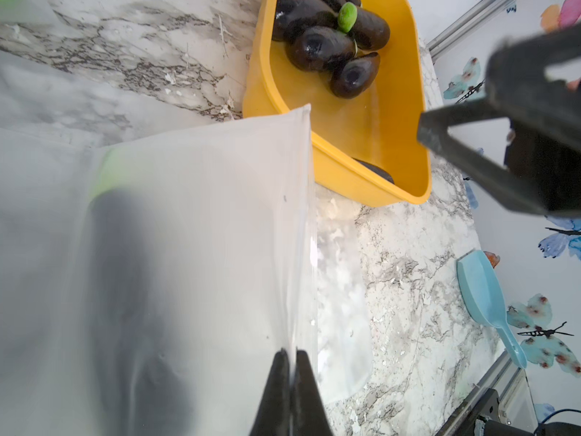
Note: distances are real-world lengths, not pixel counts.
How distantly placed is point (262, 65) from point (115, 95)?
0.113 m

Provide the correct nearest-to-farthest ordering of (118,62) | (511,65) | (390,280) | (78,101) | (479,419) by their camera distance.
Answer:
(511,65), (78,101), (118,62), (390,280), (479,419)

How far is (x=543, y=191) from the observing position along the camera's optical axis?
0.397 feet

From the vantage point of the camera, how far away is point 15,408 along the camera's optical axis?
0.396 ft

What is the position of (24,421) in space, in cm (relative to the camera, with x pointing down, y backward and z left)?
(9.9, -12.2, 13.9)

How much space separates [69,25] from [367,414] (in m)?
0.417

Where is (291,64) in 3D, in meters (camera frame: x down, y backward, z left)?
(-0.179, -0.309, -0.001)

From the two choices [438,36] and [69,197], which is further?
[438,36]

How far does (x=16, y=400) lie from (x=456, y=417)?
0.491 metres

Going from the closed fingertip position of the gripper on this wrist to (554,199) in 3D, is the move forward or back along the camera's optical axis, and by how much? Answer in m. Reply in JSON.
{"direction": "forward", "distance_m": 0.025}

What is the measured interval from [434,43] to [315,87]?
0.555 metres

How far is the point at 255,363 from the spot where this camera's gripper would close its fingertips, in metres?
0.100

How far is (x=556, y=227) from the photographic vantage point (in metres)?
0.530

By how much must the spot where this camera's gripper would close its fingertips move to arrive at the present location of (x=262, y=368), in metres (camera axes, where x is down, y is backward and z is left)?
(0.053, -0.085, 0.019)

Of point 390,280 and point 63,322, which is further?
point 390,280

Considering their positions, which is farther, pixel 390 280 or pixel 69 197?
pixel 390 280

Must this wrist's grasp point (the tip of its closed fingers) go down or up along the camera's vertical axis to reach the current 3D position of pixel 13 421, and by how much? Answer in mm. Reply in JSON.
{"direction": "down", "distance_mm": 45}

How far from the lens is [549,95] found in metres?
0.070

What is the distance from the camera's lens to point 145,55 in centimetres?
20.2

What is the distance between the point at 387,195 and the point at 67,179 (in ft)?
0.902

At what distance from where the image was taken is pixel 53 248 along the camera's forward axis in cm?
14.2

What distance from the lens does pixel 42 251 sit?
0.139m

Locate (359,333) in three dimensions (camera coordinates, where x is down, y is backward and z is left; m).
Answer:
(0.124, -0.280, -0.079)

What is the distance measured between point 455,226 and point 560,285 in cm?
25.8

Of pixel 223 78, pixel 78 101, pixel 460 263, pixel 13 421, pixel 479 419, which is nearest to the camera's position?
pixel 13 421

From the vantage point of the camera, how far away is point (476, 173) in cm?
12.1

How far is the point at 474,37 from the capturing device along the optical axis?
2.074 feet
